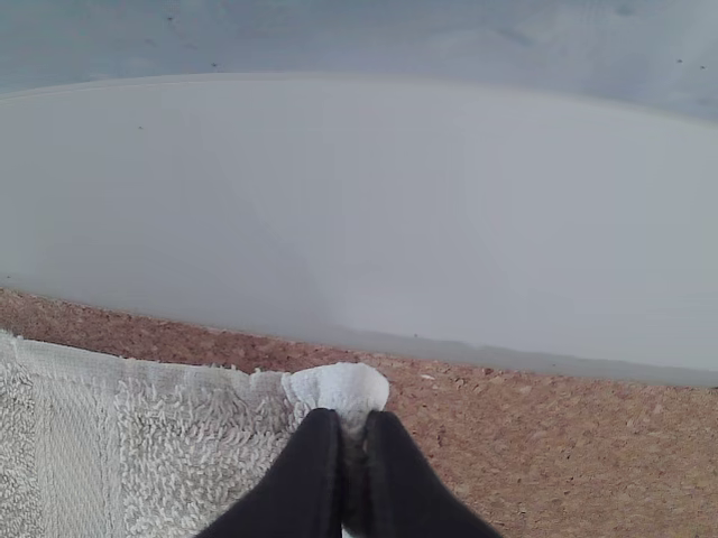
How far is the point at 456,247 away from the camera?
11.8 cm

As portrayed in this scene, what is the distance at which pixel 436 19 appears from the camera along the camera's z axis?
0.122 m

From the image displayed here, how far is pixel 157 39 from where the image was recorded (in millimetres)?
133

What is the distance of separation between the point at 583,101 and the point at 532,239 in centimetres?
3.2

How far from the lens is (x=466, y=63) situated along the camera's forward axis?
4.76 inches

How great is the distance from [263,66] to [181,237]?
4.2cm

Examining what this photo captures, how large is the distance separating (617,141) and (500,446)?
0.215ft

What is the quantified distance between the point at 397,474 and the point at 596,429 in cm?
5.7

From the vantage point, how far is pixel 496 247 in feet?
0.383

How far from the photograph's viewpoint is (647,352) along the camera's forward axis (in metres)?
0.110

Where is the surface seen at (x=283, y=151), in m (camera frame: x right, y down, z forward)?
(-0.017, -0.027, 0.125)

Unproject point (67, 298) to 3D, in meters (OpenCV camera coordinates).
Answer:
(-0.071, 0.004, 0.130)

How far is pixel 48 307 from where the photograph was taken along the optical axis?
12.7 centimetres

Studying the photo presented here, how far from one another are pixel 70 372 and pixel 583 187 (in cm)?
11.6

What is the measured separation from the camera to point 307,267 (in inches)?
4.81

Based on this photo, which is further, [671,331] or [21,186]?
[21,186]

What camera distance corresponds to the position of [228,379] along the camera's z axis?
0.117 m

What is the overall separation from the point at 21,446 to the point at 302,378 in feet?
0.253

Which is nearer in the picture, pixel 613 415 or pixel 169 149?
pixel 613 415

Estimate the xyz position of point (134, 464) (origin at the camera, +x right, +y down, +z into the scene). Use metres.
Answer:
(-0.050, 0.039, 0.119)
